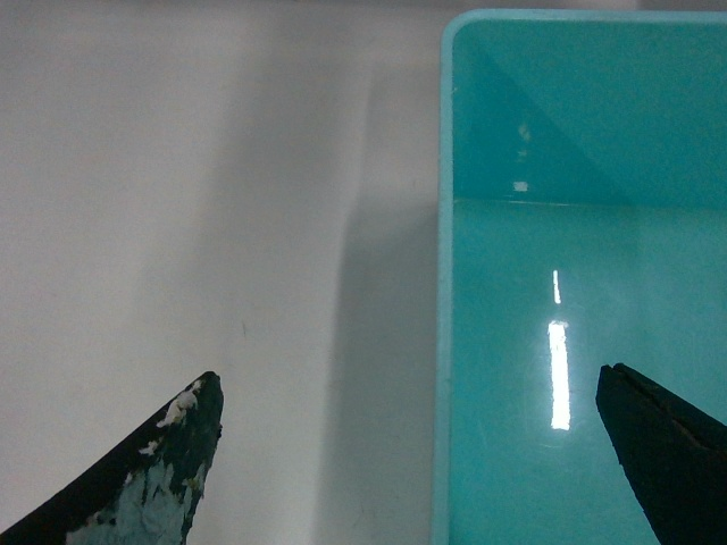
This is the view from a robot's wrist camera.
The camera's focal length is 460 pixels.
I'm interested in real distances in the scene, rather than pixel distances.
(1) Tell me the distance between pixel (207,214) and pixel (32,120).
Solution: roughly 13.2 cm
(2) Depth to pixel (172,31), please.
Solution: Maybe 29.7 cm.
(3) What's the range from the camera to pixel (32,120)?
Solution: About 27.0 cm from the camera.
(4) Work out whether pixel (282,414) or pixel (207,214) is the more distant one.
Solution: Pixel (207,214) is farther.
(5) Would you say pixel (81,61) is behind pixel (240,391), depth-wise, from the camera's view? Write 1 for yes and 0 for no.
Solution: 1
(6) Distance of pixel (537,321) from the lens?
Solution: Roughly 21.6 cm from the viewpoint.
